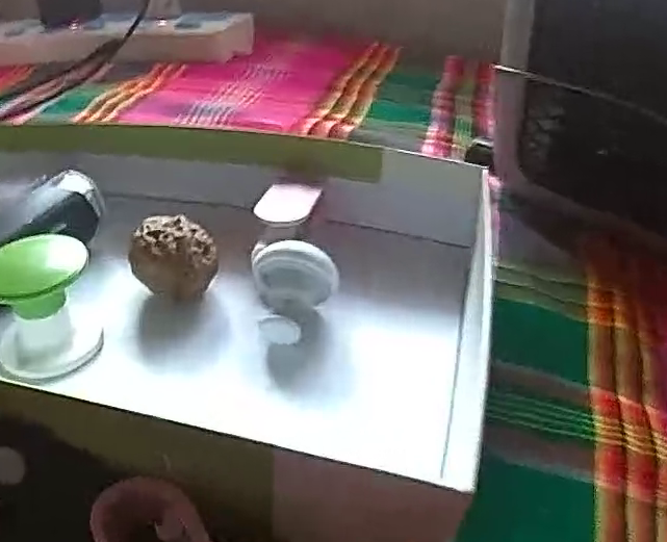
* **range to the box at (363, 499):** 11.8 cm
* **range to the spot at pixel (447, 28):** 55.5 cm
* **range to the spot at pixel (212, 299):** 20.8 cm
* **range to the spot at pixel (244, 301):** 20.8 cm
